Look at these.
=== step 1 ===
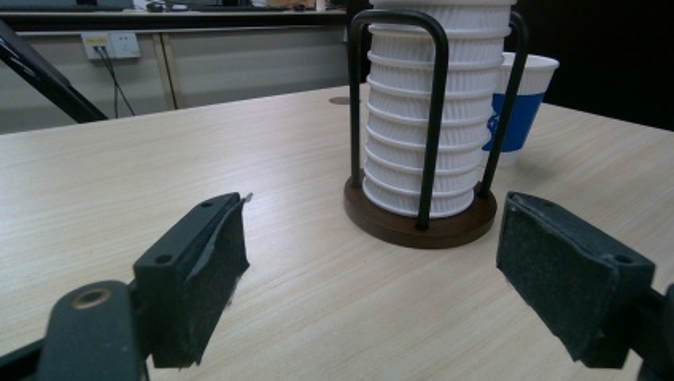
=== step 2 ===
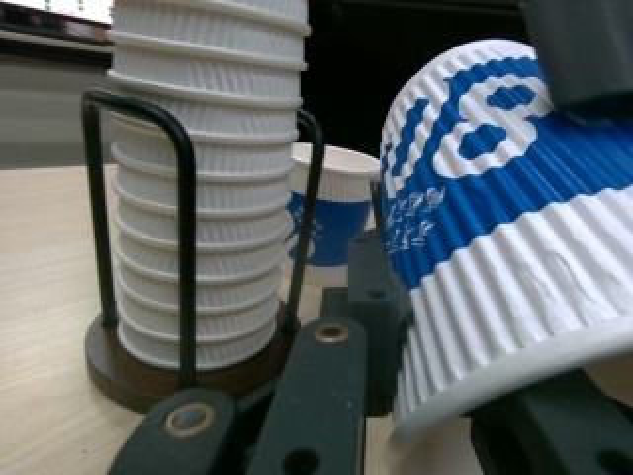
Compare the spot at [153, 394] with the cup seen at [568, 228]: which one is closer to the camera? The cup seen at [568, 228].
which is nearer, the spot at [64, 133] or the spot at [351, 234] The spot at [351, 234].
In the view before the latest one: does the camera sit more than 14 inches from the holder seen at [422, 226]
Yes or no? No.
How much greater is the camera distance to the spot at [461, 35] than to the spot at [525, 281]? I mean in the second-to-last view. 3.2 inches.
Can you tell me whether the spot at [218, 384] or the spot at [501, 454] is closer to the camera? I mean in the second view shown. The spot at [501, 454].
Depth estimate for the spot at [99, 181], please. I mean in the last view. 7.9 inches.
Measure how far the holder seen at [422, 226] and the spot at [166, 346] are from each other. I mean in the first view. 6.4 inches.
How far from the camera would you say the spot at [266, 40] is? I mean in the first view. 62.7 inches.
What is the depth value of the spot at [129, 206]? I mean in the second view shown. 7.2 inches.
